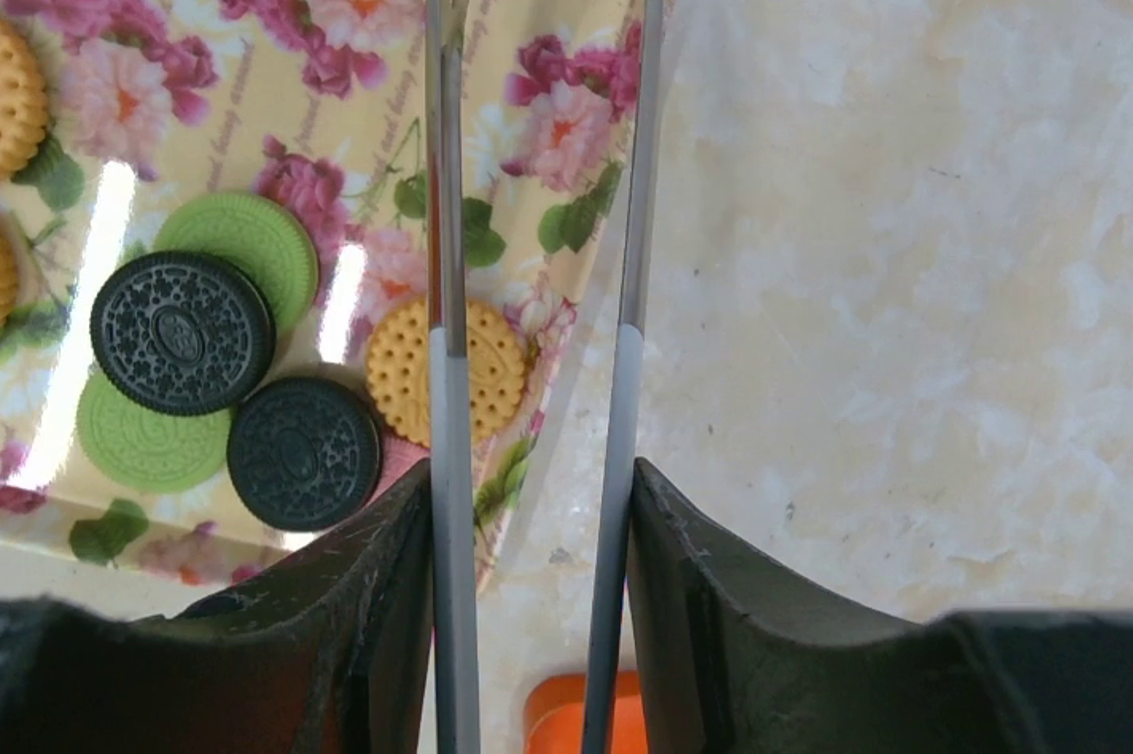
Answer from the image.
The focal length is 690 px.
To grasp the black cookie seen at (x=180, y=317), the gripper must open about 48mm.
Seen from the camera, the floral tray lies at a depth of 195mm.
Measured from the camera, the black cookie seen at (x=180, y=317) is 186mm away.
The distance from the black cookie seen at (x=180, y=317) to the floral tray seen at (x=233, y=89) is 67mm.
